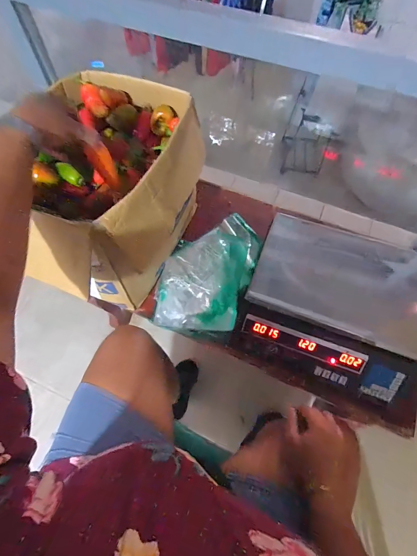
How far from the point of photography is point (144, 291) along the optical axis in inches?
25.54

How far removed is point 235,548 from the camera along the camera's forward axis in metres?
0.208

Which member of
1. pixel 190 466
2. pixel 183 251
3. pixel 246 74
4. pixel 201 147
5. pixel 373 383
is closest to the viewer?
pixel 190 466

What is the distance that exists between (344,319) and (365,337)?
4.8cm

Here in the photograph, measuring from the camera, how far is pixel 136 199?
44.0 centimetres

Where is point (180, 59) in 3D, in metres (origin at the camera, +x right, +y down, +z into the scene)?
(-0.132, -1.028, 1.356)

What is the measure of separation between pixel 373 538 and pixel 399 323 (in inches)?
18.51

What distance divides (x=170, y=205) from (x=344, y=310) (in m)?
0.396

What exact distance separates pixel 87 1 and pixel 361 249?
1.191 meters

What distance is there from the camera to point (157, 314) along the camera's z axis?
642 mm

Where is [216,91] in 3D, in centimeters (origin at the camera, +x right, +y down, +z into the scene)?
(4.5, -104.9, 161.9)

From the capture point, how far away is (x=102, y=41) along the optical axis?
104.2 centimetres

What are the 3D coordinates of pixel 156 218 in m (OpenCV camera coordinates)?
(-0.089, -0.103, 0.496)

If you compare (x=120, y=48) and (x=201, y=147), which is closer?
(x=201, y=147)

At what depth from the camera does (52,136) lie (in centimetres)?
35.2

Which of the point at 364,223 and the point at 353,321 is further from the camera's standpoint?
the point at 364,223

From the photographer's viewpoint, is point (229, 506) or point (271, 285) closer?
point (229, 506)

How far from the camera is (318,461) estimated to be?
0.419 metres

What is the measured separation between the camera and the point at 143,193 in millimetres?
448

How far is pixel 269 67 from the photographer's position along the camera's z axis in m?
1.619

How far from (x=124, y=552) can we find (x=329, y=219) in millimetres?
1261

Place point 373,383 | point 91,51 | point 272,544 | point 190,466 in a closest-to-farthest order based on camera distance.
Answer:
point 272,544 < point 190,466 < point 373,383 < point 91,51

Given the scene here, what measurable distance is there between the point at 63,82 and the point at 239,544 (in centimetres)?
77.6
